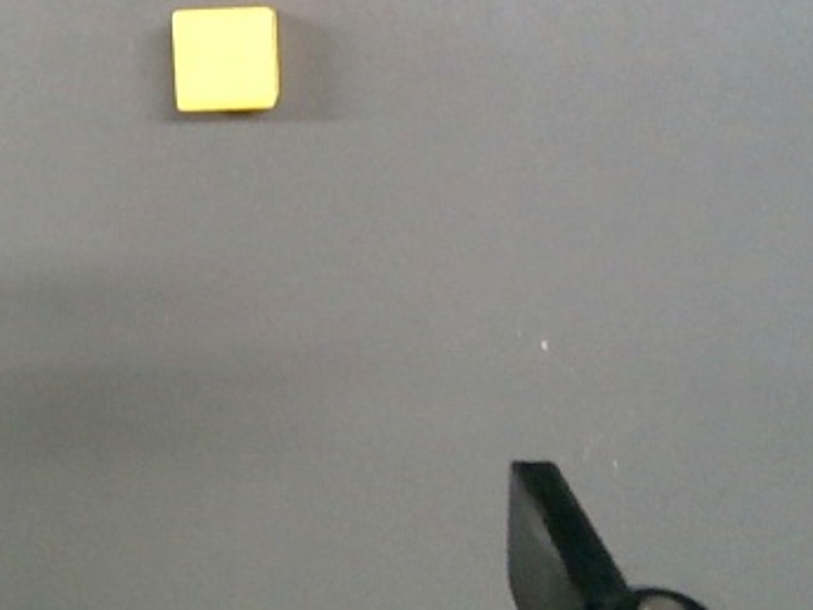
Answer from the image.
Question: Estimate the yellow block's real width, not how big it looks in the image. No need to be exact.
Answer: 5 centimetres

